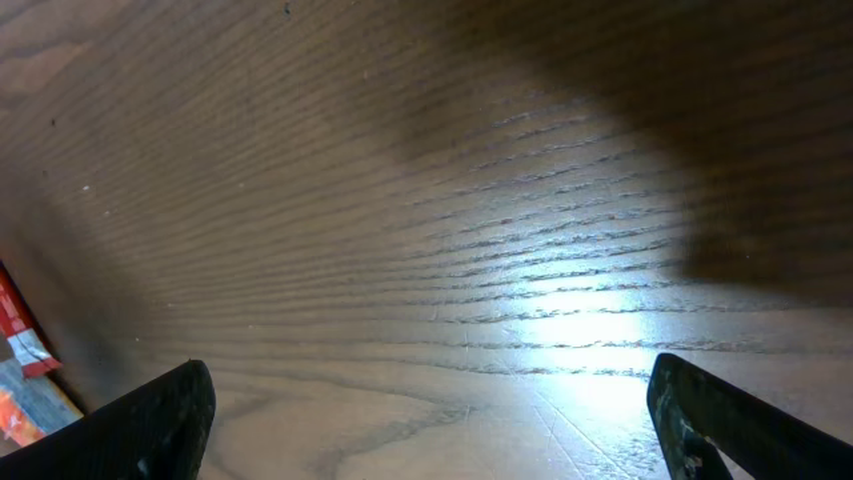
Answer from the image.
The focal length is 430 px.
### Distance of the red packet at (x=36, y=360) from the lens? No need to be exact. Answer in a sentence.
Along the camera's viewing axis, the red packet at (x=36, y=360) is 32 centimeters out.

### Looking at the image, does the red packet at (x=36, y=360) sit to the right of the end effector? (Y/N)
N

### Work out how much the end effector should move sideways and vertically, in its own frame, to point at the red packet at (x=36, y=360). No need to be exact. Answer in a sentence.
In gripper coordinates, pointing the fingers straight at the red packet at (x=36, y=360) calls for a shift of 29 centimeters to the left and 14 centimeters down.

